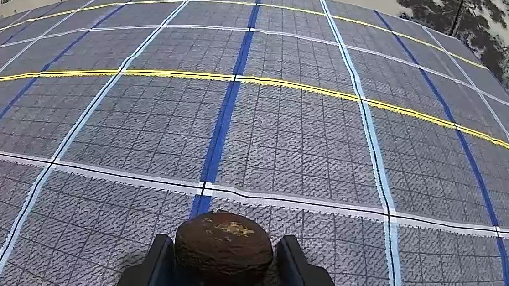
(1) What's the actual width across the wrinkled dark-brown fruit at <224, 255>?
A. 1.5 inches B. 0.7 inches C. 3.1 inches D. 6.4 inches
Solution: A.
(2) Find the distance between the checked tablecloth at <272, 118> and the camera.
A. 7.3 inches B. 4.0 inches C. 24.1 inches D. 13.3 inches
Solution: A.
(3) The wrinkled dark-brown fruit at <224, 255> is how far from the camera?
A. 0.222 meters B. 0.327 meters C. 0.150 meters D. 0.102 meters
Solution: D.
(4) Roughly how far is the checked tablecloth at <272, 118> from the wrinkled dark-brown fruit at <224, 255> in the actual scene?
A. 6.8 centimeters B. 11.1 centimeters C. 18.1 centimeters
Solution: B.
